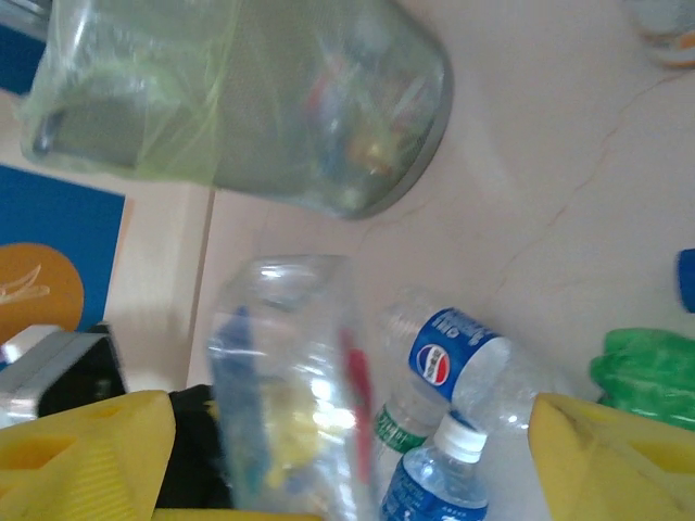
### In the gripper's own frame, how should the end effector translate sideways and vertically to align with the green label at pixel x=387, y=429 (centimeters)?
Move 2.8cm to the right and 17.9cm down.

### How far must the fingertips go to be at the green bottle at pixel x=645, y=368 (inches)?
About 7.0in.

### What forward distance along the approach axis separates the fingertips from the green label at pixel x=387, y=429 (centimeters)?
Around 15.5cm to go.

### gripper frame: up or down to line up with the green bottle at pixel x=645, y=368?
Go down.

